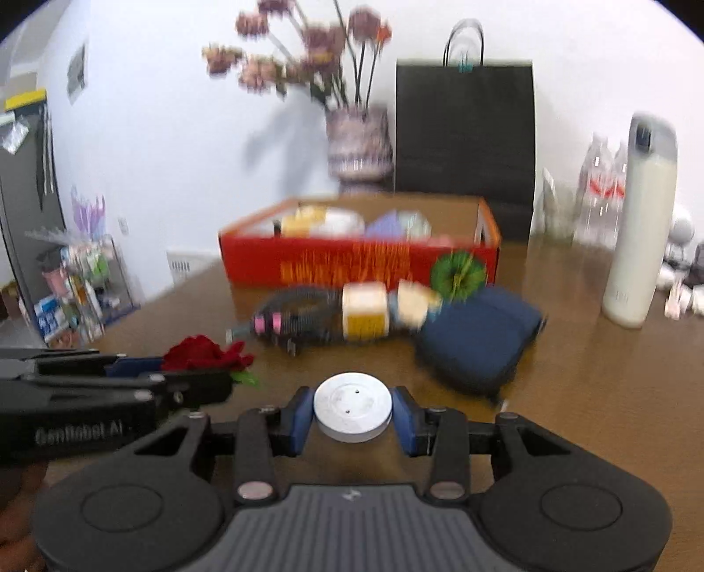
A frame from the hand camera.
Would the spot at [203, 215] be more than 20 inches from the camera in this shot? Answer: Yes
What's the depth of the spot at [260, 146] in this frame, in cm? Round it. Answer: 77 centimeters
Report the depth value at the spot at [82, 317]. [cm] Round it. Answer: 145 centimeters
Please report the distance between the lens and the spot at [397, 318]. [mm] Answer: 269 millimeters
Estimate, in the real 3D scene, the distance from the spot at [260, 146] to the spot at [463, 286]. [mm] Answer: 719 millimeters
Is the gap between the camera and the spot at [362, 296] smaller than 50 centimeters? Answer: Yes
